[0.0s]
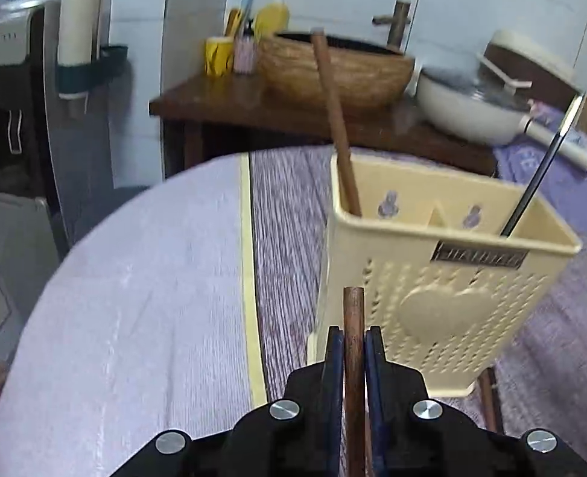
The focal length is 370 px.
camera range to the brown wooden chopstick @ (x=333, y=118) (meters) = 0.197
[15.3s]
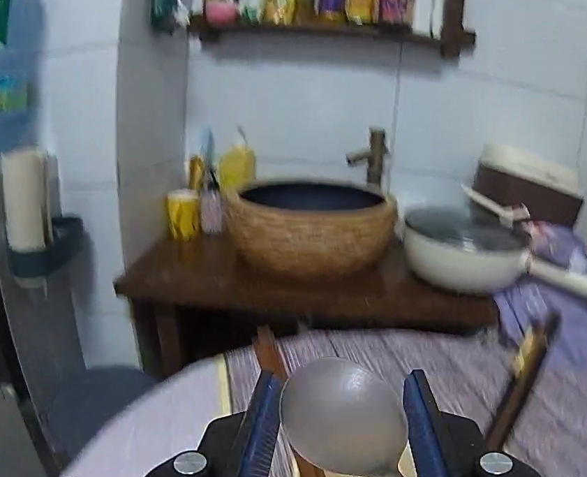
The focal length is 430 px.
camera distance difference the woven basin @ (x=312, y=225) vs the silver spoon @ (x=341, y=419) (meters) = 0.693
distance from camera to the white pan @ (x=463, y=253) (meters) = 0.779
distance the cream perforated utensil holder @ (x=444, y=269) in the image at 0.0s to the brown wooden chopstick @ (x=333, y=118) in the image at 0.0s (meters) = 0.100
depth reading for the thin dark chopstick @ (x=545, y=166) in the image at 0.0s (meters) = 0.205
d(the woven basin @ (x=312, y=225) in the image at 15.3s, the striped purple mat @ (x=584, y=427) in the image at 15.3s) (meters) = 0.582
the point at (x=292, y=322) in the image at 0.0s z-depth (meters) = 0.311
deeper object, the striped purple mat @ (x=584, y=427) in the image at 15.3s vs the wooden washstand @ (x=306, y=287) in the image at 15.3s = wooden washstand
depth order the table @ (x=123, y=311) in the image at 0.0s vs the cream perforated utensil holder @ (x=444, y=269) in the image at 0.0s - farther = table
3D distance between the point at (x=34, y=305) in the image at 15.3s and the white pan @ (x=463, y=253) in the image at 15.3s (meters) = 0.891
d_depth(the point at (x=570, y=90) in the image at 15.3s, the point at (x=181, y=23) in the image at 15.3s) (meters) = 0.158
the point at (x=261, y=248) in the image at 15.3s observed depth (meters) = 0.865
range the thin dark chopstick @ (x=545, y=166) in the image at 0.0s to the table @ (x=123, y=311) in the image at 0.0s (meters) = 0.352
